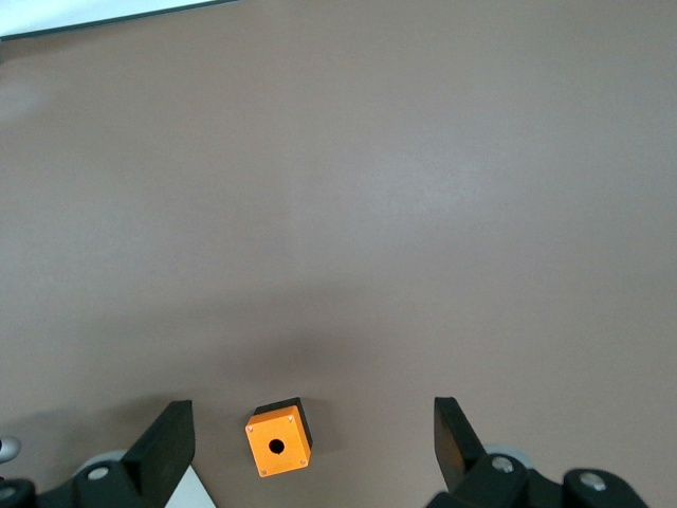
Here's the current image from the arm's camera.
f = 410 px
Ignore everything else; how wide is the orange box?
About 8.3 cm.
